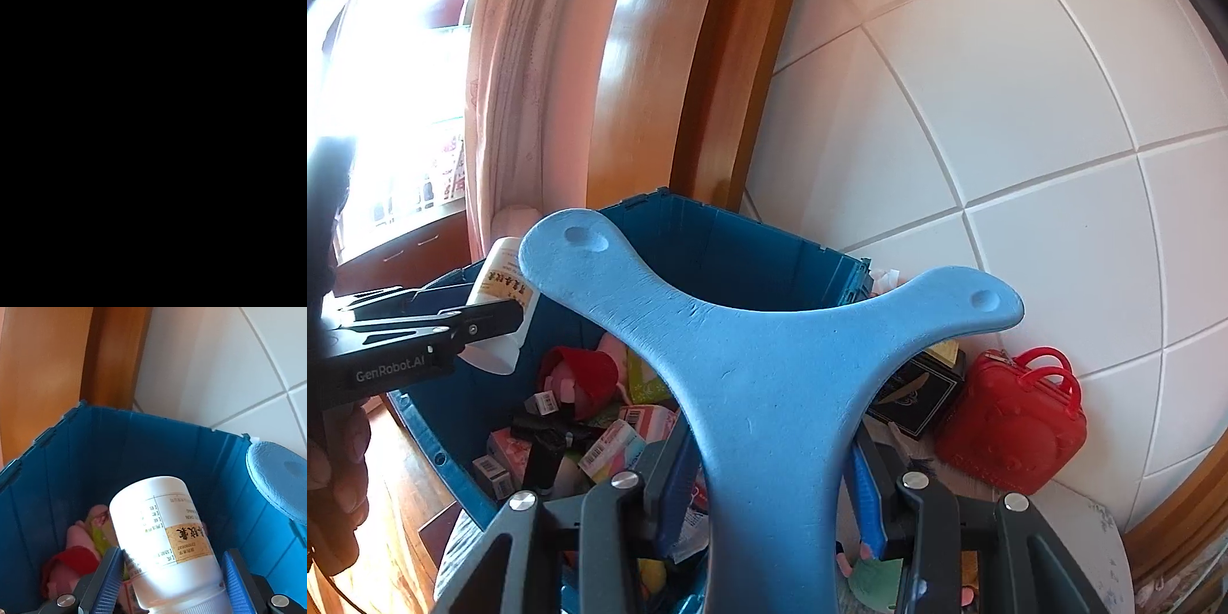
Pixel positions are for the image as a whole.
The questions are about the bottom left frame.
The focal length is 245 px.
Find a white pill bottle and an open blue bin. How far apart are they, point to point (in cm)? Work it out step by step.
White pill bottle: at (167, 556), depth ≈ 10.5 cm
Open blue bin: at (28, 516), depth ≈ 29.5 cm
Offset in the image plane ≈ 19.8 cm
Depth offset = 29.5 − 10.5 = 19.0 cm
Total distance = √(offset in the image plane² + depth offset²) = √(19.8² + 19.0²) = 27.4 cm
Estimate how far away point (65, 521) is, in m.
0.45
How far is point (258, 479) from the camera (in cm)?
10.7
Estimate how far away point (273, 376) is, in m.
0.61
